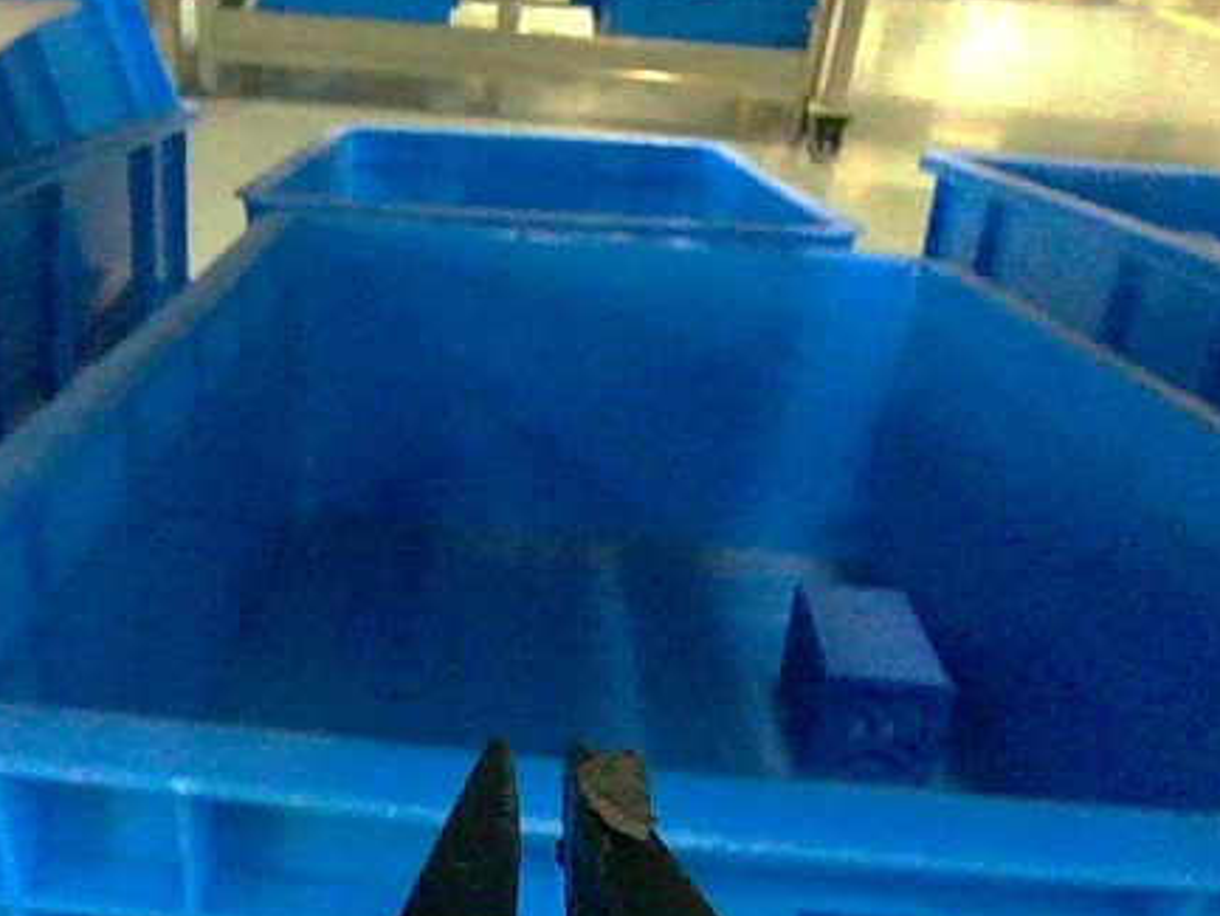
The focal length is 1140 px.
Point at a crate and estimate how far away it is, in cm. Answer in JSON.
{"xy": [548, 184], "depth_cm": 95.3}
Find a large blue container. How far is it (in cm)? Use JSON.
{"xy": [1187, 269], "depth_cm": 57.5}
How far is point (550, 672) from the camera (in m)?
0.488
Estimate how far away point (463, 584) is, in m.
0.547
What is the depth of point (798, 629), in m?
0.461
